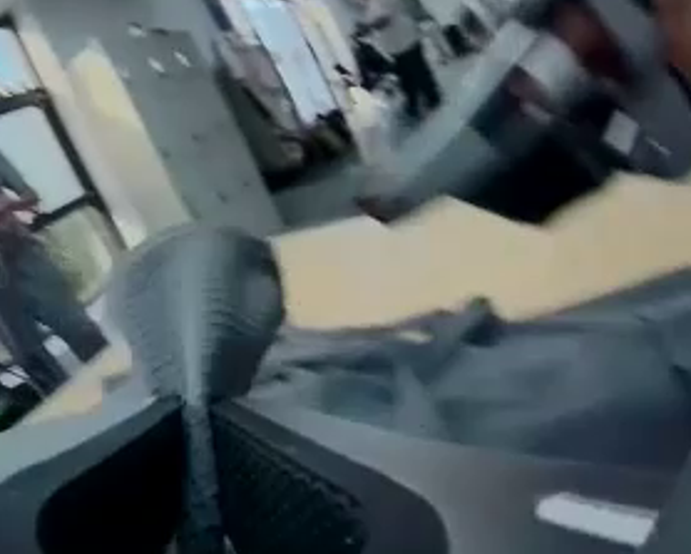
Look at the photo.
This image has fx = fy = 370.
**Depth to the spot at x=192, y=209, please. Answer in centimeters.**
194.9

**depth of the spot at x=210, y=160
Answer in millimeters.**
2127

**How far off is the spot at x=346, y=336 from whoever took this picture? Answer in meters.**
0.461

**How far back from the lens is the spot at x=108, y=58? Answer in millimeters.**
1462

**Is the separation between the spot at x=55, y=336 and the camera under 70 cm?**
No

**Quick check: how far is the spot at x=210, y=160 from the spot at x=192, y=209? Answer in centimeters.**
39.4

